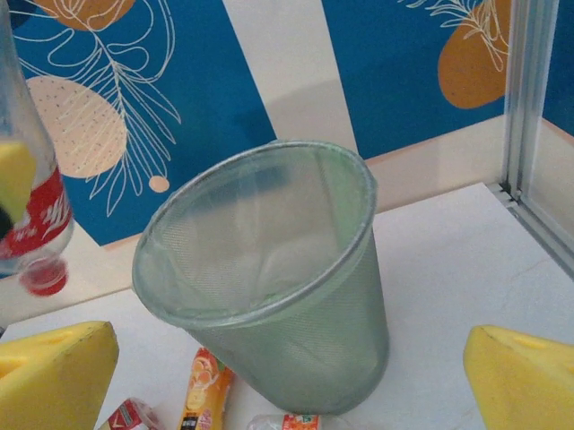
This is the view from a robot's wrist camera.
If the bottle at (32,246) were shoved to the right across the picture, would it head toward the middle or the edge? the middle
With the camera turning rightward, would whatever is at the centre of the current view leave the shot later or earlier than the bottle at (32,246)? later
